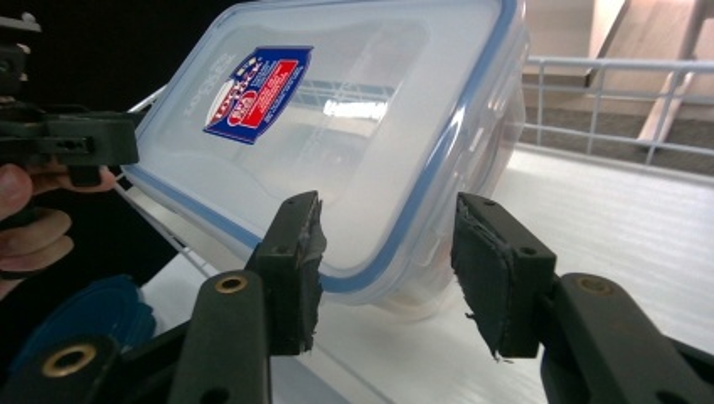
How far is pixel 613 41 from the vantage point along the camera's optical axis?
1.592 metres

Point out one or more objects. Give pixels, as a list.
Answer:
- container (337, 127)

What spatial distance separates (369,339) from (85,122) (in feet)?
0.932

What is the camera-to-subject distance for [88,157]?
0.202 m

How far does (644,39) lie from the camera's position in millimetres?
1432

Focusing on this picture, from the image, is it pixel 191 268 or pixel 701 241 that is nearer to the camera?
pixel 701 241

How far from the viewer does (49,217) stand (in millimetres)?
237

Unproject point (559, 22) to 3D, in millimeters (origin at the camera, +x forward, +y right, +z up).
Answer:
(1366, 770, 680)

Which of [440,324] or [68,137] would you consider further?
[440,324]

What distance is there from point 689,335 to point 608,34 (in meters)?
1.670

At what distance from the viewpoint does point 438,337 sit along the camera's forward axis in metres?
0.333

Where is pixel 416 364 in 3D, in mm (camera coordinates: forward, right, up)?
(323, 54, -143)

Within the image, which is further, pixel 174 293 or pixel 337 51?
pixel 174 293

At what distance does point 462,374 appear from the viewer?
306mm

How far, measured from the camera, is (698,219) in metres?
0.310

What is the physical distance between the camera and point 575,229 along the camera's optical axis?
0.344 metres

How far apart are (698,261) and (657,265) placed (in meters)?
0.026

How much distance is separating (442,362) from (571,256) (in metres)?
0.151
